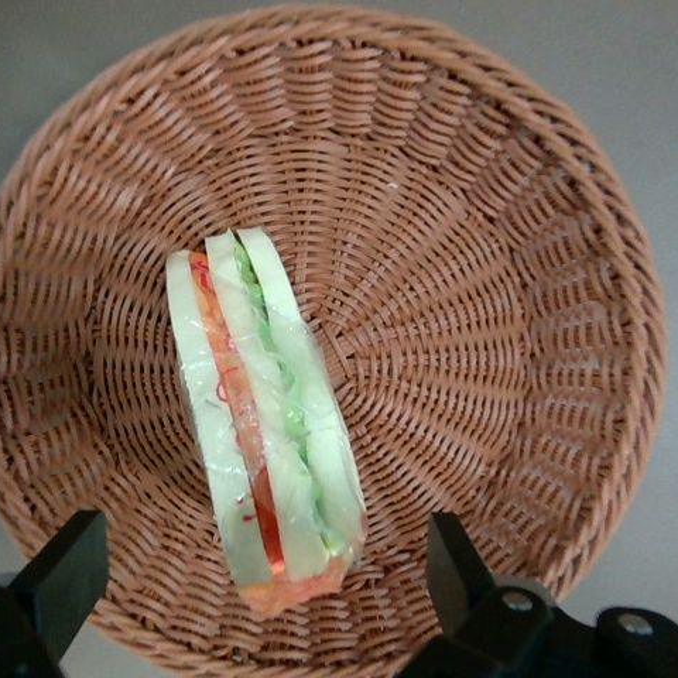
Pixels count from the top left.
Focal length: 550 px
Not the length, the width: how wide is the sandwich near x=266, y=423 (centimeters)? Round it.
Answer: The estimated width of the sandwich near x=266, y=423 is 5 centimeters.
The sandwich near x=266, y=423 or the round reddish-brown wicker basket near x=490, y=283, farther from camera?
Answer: Of the sandwich near x=266, y=423 and the round reddish-brown wicker basket near x=490, y=283, the one farther from the camera is the round reddish-brown wicker basket.
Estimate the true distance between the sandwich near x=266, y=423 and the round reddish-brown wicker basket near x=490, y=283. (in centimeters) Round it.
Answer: The estimated distance from the round reddish-brown wicker basket near x=490, y=283 to the sandwich near x=266, y=423 is 14 centimeters.
